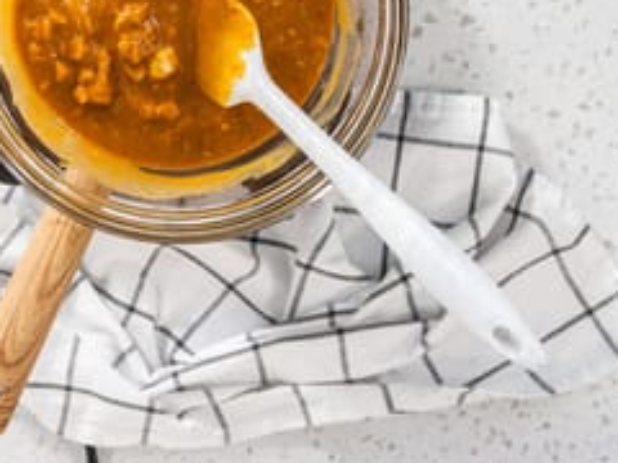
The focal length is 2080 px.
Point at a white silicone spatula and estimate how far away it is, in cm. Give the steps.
Pixel: (351, 181)
Endpoints: (196, 11), (536, 366)
Span in the image = √((536 − 196)² + (366 − 11)²) = 492 px
Real span ≈ 22.7 cm
Distance from the camera = focal length × real span / span in the image = 2080 × 22.7 / 492 = 96.0 cm
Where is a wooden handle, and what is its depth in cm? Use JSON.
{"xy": [19, 325], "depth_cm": 103.5}
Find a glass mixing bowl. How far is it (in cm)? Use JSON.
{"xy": [348, 52], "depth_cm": 107.3}
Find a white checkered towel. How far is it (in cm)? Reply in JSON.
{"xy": [145, 299], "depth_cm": 115.5}
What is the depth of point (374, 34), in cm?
106.9
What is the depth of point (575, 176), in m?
1.16
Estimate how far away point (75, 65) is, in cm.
104.2
